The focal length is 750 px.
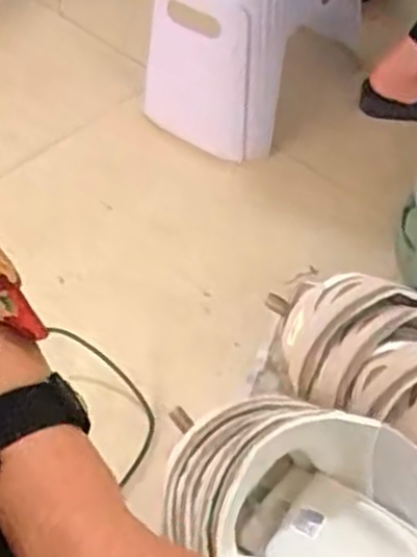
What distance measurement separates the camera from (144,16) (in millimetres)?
1174

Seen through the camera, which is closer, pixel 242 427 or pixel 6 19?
pixel 242 427

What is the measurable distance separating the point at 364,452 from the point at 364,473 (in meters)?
0.03

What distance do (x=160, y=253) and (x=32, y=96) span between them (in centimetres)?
35.9

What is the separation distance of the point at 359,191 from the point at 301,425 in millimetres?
459

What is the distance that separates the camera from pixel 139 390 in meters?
0.83

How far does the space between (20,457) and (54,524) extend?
0.03m

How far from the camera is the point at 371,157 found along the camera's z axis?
1.05m

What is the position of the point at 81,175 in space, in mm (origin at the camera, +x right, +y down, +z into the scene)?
(-174, -142, 1031)

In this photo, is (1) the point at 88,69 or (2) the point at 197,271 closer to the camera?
(2) the point at 197,271

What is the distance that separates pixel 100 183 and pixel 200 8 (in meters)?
0.27

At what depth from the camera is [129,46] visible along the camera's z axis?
1.16 meters

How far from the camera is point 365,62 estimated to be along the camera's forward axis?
1117mm

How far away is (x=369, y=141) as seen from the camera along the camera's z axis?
3.528 ft

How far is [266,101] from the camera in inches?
39.79

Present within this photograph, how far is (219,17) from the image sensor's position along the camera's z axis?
2.972 feet

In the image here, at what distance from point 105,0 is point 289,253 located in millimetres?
593

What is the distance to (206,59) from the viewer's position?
967mm

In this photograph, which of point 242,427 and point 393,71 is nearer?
point 242,427

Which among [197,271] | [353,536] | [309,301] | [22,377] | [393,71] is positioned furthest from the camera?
[393,71]

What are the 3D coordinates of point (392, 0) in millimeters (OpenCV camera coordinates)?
(379, -572, 1503)

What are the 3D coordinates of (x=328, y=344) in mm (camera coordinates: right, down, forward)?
(118, 64, 739)

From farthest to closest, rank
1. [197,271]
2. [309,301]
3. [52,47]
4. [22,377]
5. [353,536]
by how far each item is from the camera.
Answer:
[52,47], [197,271], [309,301], [353,536], [22,377]
